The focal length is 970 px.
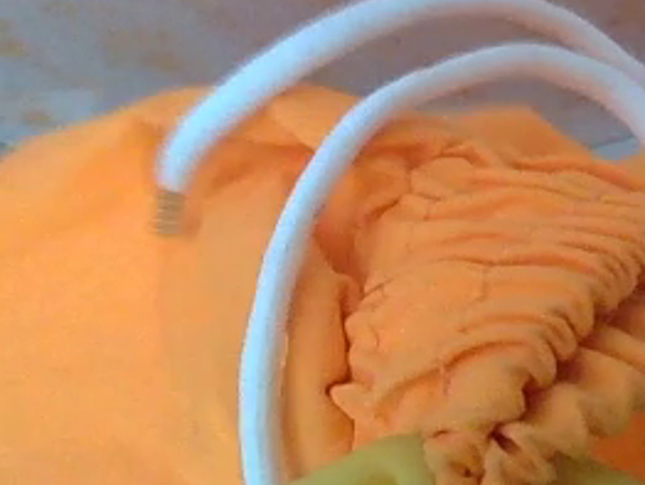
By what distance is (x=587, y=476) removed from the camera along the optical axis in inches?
3.22

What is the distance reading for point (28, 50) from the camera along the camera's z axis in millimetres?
613

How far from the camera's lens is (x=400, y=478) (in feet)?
0.277

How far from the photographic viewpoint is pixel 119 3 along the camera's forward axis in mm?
544

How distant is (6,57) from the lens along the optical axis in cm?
62.5

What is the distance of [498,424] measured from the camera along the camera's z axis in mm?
85

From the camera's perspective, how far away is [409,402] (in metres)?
0.095
